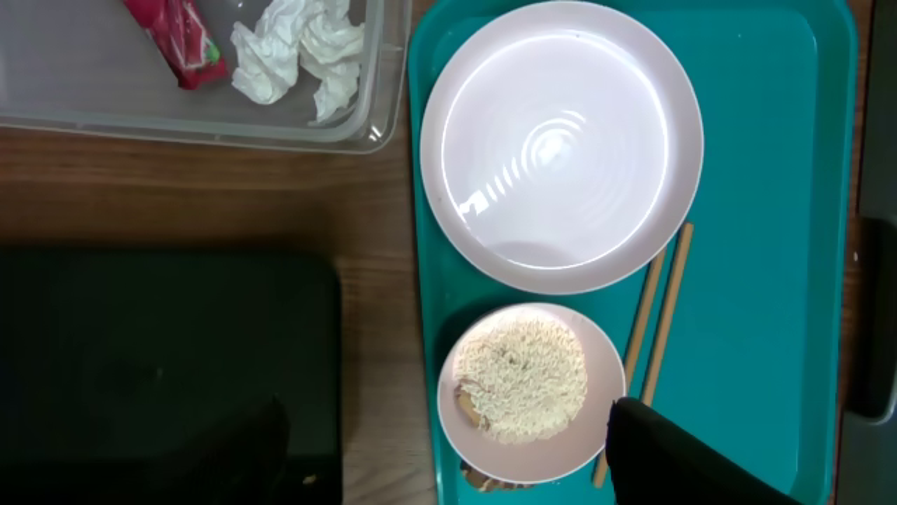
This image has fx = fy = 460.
[INFO] the white rice at pixel (522, 359) width, estimated (cm): 8.3
[INFO] depth to the red wrapper at pixel (178, 25) (cm): 25.7
